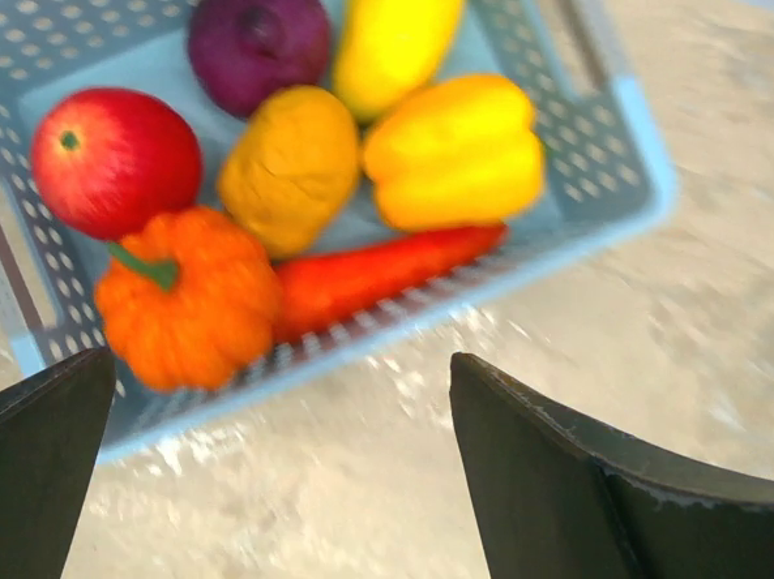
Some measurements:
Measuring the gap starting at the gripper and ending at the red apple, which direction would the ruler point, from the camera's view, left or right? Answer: left
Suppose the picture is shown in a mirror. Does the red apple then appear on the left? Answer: no
